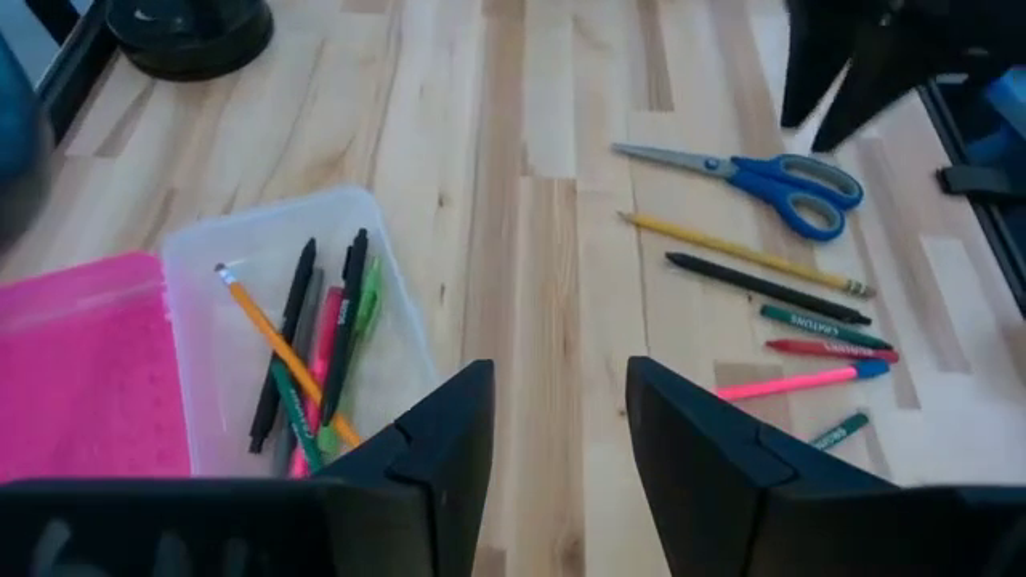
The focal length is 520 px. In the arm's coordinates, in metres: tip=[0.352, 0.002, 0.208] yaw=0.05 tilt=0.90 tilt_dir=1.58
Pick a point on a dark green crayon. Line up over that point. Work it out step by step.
Dark green crayon: at (795, 319)
Going straight down, the gripper lands at: (516, 527)
Gap right in the image ≈ 0.192 m
Gap up in the image ≈ 0.130 m
Image right, in the arm's axes = (cos(yaw), sin(yaw)) = (cos(0.05), sin(0.05)) = (0.999, 0.050)
Image up, in the arm's axes = (-sin(yaw), cos(yaw)) = (-0.050, 0.999)
Move = gap right * image right + gap up * image up = 0.192 * (0.999, 0.050) + 0.130 * (-0.050, 0.999) = (0.185, 0.139) m
Goal = tip + move = (0.352, 0.002) + (0.185, 0.139) = (0.537, 0.141) m
Distance to move = sqrt(0.185^2 + 0.139^2) = 0.231 m
Lined up already (within 0.02 m)? 0.231 >= 0.02, so no
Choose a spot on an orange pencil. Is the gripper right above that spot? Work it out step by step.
Orange pencil: at (347, 433)
Going straight down, the gripper lands at: (516, 527)
Gap right in the image ≈ -0.097 m
Gap up in the image ≈ 0.046 m
Image right, in the arm's axes = (cos(yaw), sin(yaw)) = (cos(0.05), sin(0.05)) = (0.999, 0.050)
Image up, in the arm's axes = (-sin(yaw), cos(yaw)) = (-0.050, 0.999)
Move = gap right * image right + gap up * image up = -0.097 * (0.999, 0.050) + 0.046 * (-0.050, 0.999) = (-0.099, 0.041) m
Goal = tip + move = (0.352, 0.002) + (-0.099, 0.041) = (0.253, 0.043) m
Distance to move = sqrt((-0.099)^2 + 0.041^2) = 0.107 m
Lined up (within 0.02 m)? 0.107 >= 0.02, so no
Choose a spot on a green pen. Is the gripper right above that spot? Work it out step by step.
Green pen: at (282, 379)
Going straight down, the gripper lands at: (516, 527)
Gap right in the image ≈ -0.138 m
Gap up in the image ≈ 0.076 m
Image right, in the arm's axes = (cos(yaw), sin(yaw)) = (cos(0.05), sin(0.05)) = (0.999, 0.050)
Image up, in the arm's axes = (-sin(yaw), cos(yaw)) = (-0.050, 0.999)
Move = gap right * image right + gap up * image up = -0.138 * (0.999, 0.050) + 0.076 * (-0.050, 0.999) = (-0.142, 0.069) m
Goal = tip + move = (0.352, 0.002) + (-0.142, 0.069) = (0.210, 0.071) m
Distance to move = sqrt((-0.142)^2 + 0.069^2) = 0.158 m
Lined up (within 0.02 m)? 0.158 >= 0.02, so no
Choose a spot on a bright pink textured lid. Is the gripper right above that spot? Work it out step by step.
Bright pink textured lid: at (90, 395)
Going straight down, the gripper lands at: (516, 527)
Gap right in the image ≈ -0.256 m
Gap up in the image ≈ 0.070 m
Image right, in the arm's axes = (cos(yaw), sin(yaw)) = (cos(0.05), sin(0.05)) = (0.999, 0.050)
Image up, in the arm's axes = (-sin(yaw), cos(yaw)) = (-0.050, 0.999)
Move = gap right * image right + gap up * image up = -0.256 * (0.999, 0.050) + 0.070 * (-0.050, 0.999) = (-0.259, 0.057) m
Goal = tip + move = (0.352, 0.002) + (-0.259, 0.057) = (0.093, 0.059) m
Distance to move = sqrt((-0.259)^2 + 0.057^2) = 0.265 m
Lined up (within 0.02 m)? 0.265 >= 0.02, so no
